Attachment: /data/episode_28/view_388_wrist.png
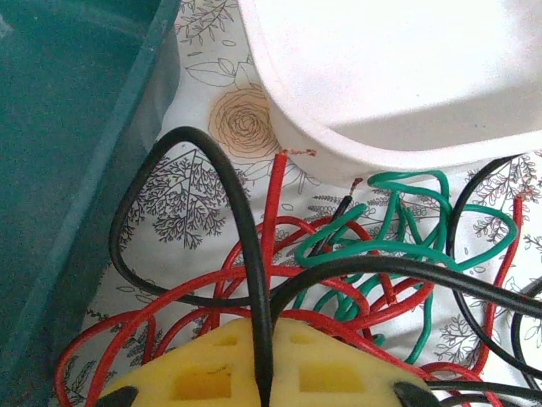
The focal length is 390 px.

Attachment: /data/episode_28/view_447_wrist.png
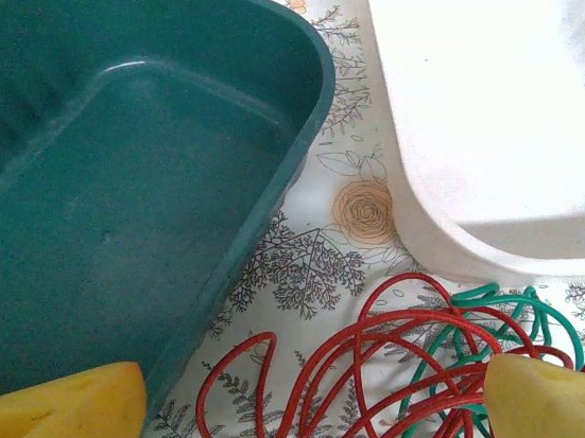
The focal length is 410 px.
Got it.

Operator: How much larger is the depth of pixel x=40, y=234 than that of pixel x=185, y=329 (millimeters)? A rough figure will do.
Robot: 83
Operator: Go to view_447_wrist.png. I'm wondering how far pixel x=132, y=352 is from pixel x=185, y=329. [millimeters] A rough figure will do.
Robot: 76
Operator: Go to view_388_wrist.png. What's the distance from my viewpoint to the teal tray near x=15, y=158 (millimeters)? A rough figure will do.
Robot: 178
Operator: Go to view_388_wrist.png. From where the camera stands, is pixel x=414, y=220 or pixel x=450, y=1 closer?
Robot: pixel x=414, y=220
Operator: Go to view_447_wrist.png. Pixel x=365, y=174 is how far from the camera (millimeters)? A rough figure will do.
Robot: 232
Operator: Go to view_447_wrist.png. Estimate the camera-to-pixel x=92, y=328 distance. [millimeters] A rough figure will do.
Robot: 193
